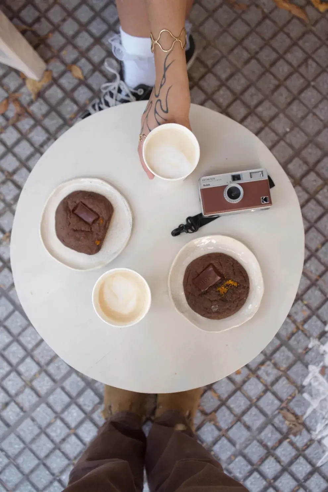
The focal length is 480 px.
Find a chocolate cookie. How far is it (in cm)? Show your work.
Position in the image: (83, 221)
Edges: (77, 251), (89, 191)
Apparent span = sqrt((89 - 77)**2 + (251 - 191)**2) = 61 px
Actual span ~ 9.4 cm
Depth = focal length * actual span / apparent span = 480 * 9.4 / 61 = 74.0 cm
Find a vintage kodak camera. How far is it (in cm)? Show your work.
Position in the image: (234, 192)
Edges: (200, 197), (269, 187)
Apparent span = sqrt((269 - 200)**2 + (197 - 187)**2) = 70 px
Actual span ~ 10.9 cm
Depth = focal length * actual span / apparent span = 480 * 10.9 / 70 = 74.7 cm
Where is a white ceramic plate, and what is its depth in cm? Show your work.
Position in the image: (205, 249)
Edges: (186, 244), (248, 319)
Apparent span = sqrt((248 - 186)**2 + (319 - 244)**2) = 97 px
Actual span ~ 15.3 cm
Depth = focal length * actual span / apparent span = 480 * 15.3 / 97 = 75.7 cm
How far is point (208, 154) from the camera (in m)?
0.778
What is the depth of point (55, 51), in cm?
107.4
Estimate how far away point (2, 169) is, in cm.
106.2
